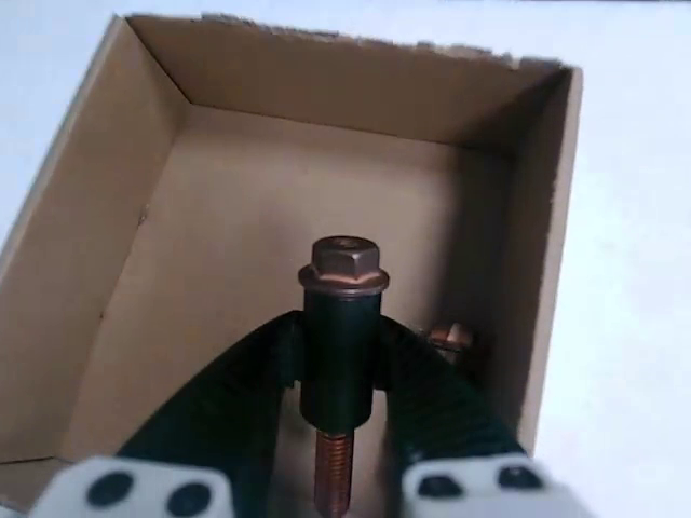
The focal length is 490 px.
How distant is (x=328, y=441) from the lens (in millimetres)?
133

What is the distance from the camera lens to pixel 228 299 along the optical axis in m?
0.185

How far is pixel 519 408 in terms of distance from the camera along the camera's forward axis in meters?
0.122

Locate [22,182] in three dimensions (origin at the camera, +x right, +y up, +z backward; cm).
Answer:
(-14.7, 3.4, -21.6)

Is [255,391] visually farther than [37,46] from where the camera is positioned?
No

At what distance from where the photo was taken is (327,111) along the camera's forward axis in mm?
195

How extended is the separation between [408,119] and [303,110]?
0.144ft

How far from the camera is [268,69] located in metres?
0.180

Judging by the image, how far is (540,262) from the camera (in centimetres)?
13.1

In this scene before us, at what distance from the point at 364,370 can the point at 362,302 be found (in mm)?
20

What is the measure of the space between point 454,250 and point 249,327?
8.1 centimetres

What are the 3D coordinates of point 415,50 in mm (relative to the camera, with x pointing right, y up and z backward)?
(19, 66, -153)

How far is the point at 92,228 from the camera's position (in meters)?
0.174

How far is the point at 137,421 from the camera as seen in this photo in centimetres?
17.3

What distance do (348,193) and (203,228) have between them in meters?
0.060

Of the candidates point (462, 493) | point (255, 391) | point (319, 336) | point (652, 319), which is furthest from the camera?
point (652, 319)

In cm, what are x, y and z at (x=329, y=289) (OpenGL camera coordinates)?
(-0.6, -0.8, -12.1)

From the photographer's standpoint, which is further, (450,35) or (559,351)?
(450,35)

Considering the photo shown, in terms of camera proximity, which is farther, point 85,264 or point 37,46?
point 37,46

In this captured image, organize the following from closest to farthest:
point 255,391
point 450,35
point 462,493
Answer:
point 462,493 → point 255,391 → point 450,35

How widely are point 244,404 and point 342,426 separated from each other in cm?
4.2

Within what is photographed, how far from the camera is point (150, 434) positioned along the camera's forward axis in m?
0.088

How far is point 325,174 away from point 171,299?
77mm
